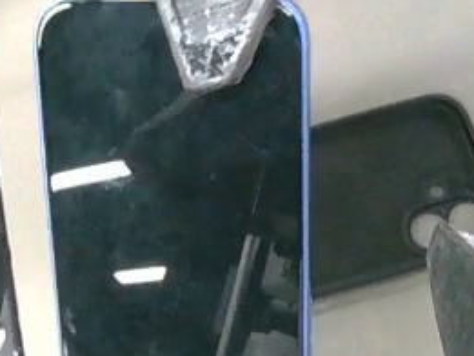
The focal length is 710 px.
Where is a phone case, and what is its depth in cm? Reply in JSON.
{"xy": [398, 189], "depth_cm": 32.4}
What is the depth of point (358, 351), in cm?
30.1
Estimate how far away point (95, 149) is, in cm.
18.4
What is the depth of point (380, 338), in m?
0.302
